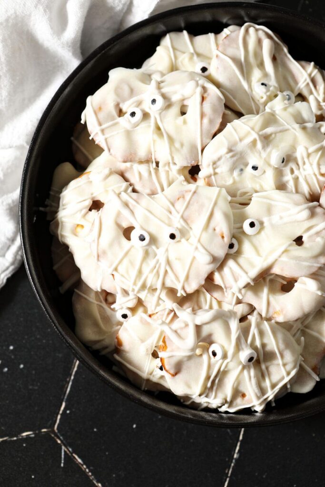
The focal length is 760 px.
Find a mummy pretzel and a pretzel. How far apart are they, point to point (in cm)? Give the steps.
Mummy pretzel: at (155, 116), depth ≈ 36.7 cm
Pretzel: at (227, 360), depth ≈ 36.0 cm
Offset across the image ≈ 12.2 cm
Depth offset = 36.7 − 36.0 = 0.7 cm
Distance = √(offset across the image² + depth offset²) = √(12.2² + 0.7²) = 12.2 cm
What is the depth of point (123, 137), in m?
0.370
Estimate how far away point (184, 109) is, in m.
0.378
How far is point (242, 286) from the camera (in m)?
0.356
